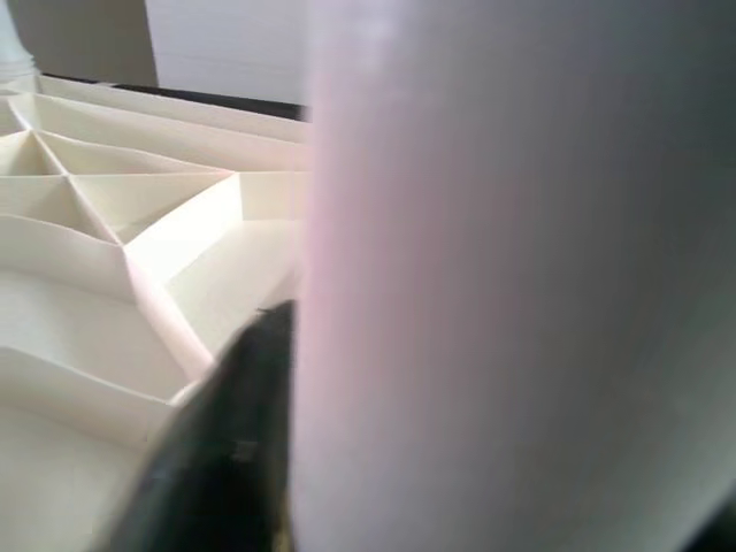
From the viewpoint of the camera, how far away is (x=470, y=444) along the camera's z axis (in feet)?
0.21

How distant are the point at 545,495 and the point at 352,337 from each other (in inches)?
1.39

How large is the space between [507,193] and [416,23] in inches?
1.86

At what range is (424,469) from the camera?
65mm

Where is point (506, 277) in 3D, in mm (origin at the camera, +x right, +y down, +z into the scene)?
(17, 1, 58)

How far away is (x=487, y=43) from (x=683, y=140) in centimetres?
2.7

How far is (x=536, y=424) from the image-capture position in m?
0.06

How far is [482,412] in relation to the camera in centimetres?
6.1

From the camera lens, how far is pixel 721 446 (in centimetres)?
6.0

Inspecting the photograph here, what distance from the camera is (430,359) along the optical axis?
63 millimetres

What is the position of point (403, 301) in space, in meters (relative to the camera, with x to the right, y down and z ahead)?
(0.005, 0.004, 0.066)

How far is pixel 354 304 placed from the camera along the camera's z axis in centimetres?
7.4

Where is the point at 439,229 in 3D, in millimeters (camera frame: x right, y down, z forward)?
(10, -6, 63)

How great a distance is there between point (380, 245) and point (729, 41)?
47mm

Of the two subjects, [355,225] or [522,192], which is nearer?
[522,192]

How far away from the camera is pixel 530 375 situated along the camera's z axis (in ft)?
0.19

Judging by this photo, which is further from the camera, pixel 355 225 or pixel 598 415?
pixel 355 225

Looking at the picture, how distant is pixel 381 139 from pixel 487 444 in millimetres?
53

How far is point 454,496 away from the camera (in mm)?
65

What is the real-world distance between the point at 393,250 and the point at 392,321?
0.034ft
